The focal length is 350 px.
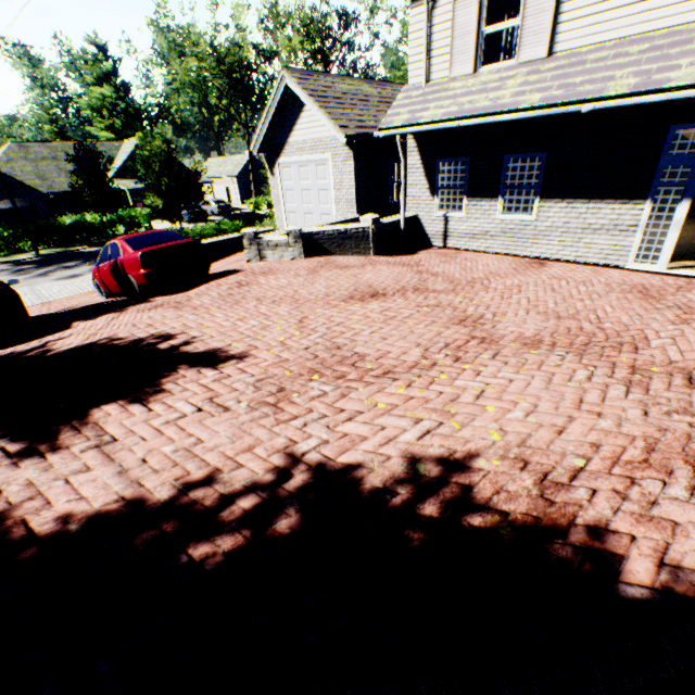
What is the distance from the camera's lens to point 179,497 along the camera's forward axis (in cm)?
305

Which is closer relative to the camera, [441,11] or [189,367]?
[189,367]

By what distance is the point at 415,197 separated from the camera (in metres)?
11.4

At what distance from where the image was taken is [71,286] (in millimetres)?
15688

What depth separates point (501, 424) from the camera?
3.69 m

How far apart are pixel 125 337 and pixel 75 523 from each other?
408 centimetres

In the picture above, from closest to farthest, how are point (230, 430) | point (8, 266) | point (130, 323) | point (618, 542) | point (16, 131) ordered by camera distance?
point (618, 542), point (230, 430), point (130, 323), point (8, 266), point (16, 131)

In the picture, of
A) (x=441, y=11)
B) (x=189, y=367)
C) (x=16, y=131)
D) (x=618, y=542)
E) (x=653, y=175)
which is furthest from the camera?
(x=16, y=131)

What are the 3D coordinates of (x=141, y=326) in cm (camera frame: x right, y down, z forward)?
(-393, -40, 663)

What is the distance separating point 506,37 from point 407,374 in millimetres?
9481

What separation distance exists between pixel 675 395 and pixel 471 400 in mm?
2397

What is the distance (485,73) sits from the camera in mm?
8719

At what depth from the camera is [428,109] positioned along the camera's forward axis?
924 centimetres

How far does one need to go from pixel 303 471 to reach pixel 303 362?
79.3 inches

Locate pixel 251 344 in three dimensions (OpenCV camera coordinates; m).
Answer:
(-1.54, -0.04, 5.59)

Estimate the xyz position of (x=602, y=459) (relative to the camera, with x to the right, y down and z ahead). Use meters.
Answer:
(2.37, 1.04, 3.23)

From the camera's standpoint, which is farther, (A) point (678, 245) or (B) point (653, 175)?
(A) point (678, 245)

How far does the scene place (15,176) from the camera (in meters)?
31.3

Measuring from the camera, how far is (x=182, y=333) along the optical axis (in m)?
6.17

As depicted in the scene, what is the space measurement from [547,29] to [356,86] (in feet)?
28.4

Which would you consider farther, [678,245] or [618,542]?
[678,245]

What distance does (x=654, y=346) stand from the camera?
5.14 meters

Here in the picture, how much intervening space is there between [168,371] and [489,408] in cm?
432
